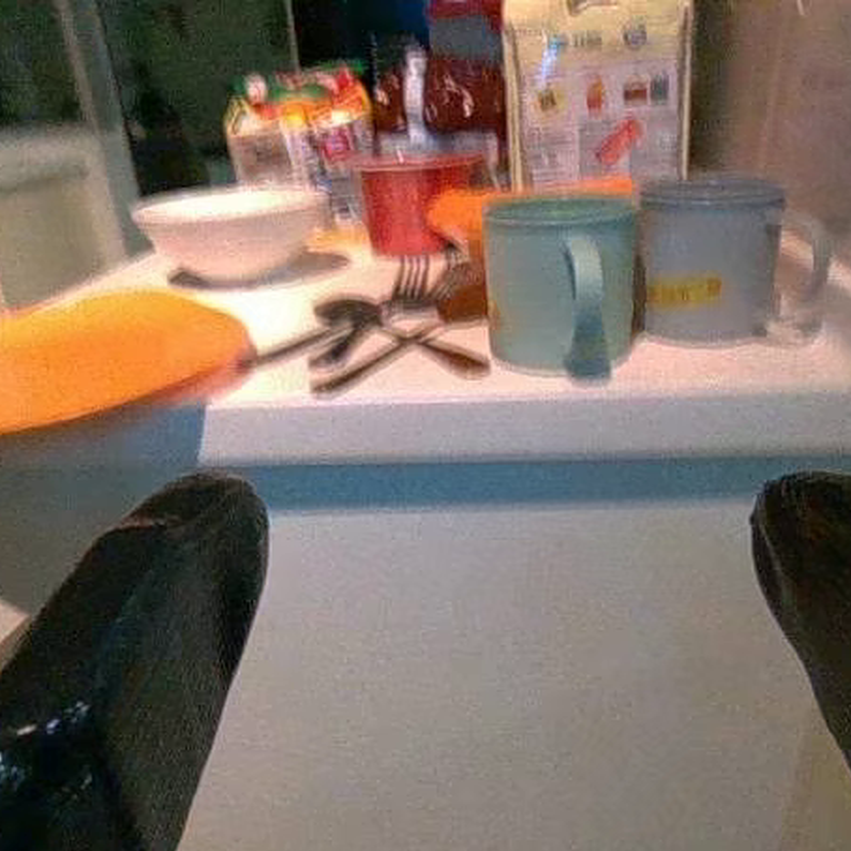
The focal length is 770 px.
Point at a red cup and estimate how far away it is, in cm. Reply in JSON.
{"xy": [400, 188], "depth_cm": 65.3}
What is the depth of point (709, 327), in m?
0.41
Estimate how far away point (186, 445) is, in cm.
41.0
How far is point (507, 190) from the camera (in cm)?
67.1
